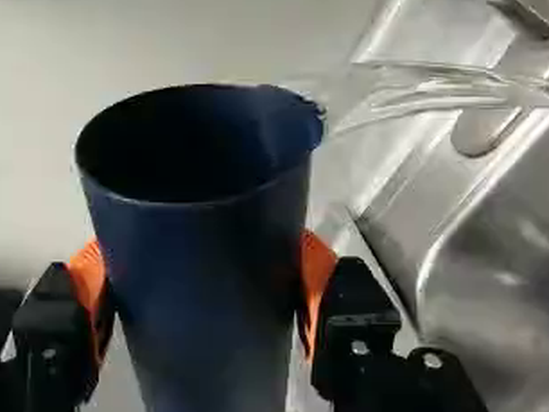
what depth is the sink at 544,310 at
Tell me briefly.
I'd estimate 40.1 cm.
From where the camera stands, is pixel 488,60 or pixel 20,373 closer? Tell me briefly.
Pretty sure it's pixel 20,373.
Quick one: depth of pixel 429,33? Tell me briefly.
The depth is 43.1 cm.
How far does the camera sit from pixel 87,353? Tell me briefly.
Maybe 13.0 cm.
camera to pixel 476,249 distance pls
Tell me briefly.
39.7 cm, roughly.
Checking: how far is pixel 43,138 from pixel 476,249? Tell me briefly.
Around 44.1 cm.
How far is pixel 411,249 from me, looking through this camera? Tell me briefly.
43.2 cm or so.
